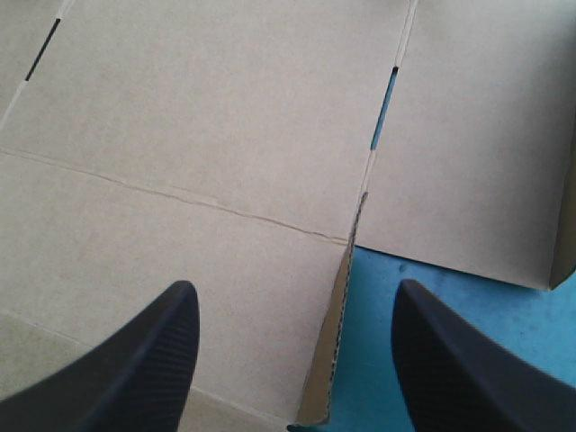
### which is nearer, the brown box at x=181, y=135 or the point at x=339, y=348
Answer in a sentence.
The nearer one is the point at x=339, y=348.

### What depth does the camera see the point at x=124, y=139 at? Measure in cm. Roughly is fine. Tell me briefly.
Roughly 31 centimeters.

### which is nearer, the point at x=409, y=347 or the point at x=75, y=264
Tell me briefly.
Should be the point at x=409, y=347.

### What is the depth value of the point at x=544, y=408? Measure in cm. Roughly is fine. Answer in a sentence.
It's roughly 6 centimeters from the lens.

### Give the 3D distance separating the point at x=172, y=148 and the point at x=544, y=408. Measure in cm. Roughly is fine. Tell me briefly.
roughly 27 centimeters

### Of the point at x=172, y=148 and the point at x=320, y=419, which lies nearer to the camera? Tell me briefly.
The point at x=320, y=419.

